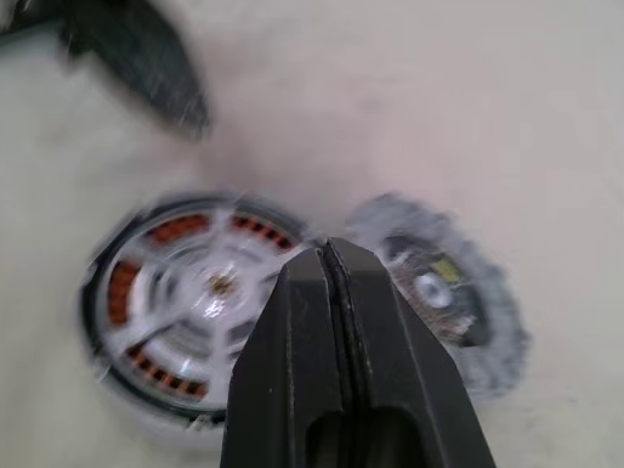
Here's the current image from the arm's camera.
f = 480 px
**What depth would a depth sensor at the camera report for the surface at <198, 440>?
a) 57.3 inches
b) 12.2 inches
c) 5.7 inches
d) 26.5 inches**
c

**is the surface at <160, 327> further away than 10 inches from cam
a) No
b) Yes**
a

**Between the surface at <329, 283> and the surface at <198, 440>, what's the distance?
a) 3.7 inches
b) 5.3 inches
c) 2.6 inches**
a

